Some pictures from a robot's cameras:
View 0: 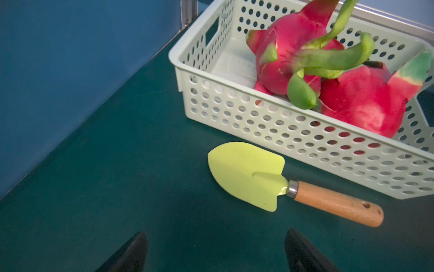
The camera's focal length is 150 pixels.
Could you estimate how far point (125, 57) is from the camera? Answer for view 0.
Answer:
around 27.4 centimeters
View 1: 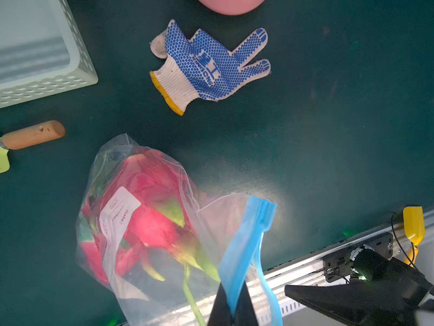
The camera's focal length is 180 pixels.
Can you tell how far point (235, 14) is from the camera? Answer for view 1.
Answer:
around 29.1 centimeters
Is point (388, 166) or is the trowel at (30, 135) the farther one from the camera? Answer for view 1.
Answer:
point (388, 166)
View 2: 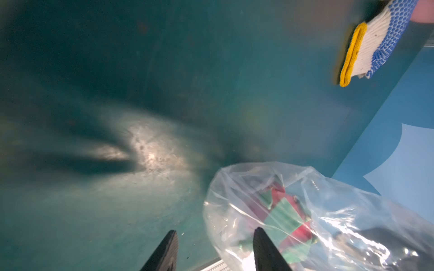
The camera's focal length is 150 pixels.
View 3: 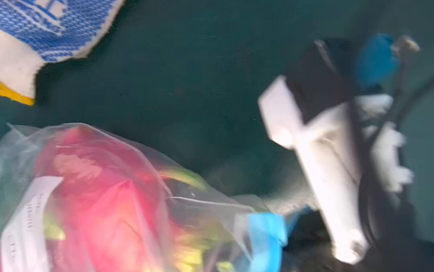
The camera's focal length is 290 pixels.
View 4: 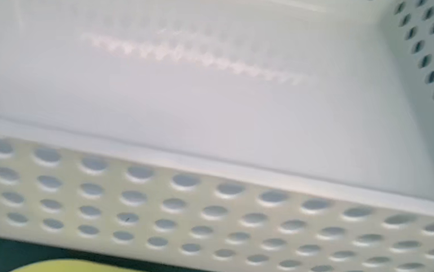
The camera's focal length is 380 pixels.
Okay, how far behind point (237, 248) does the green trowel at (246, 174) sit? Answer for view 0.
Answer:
around 3.1 centimeters
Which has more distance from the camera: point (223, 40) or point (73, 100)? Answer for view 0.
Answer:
point (223, 40)
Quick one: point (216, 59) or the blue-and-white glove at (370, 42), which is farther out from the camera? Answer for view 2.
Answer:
the blue-and-white glove at (370, 42)
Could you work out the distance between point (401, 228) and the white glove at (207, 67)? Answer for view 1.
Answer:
around 57.9 centimeters
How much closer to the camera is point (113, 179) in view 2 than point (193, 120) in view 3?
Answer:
18.5 centimeters
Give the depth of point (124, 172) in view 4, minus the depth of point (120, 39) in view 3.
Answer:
-16.6 centimeters
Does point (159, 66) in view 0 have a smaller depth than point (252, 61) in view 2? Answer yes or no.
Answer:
no
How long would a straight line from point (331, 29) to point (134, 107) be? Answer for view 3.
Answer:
around 19.4 centimeters
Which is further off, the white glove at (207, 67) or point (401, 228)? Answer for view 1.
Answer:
point (401, 228)
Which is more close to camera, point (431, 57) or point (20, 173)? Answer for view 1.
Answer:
point (20, 173)
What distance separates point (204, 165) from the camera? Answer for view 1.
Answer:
around 35.0 centimeters
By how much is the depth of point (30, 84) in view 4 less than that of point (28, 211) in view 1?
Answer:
12.4 centimeters
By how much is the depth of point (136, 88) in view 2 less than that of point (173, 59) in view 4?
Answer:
16.4 centimeters
